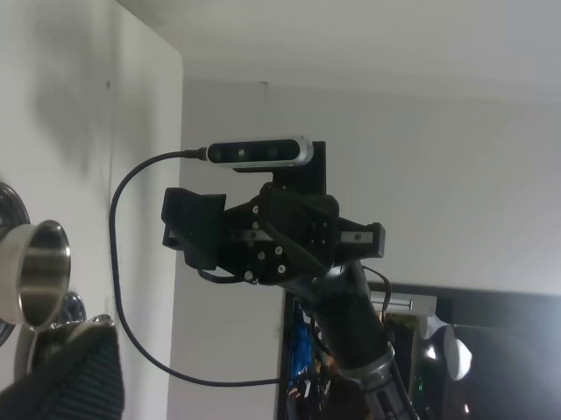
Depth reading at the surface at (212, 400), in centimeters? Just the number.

90.7

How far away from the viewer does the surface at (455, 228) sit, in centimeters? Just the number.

92.8

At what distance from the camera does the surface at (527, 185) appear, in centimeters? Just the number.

92.2

